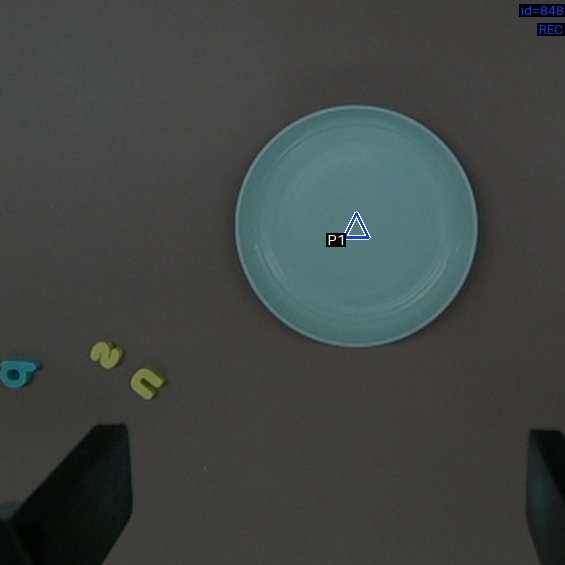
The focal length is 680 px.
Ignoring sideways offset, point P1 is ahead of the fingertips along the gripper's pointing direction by 16.2 inches.
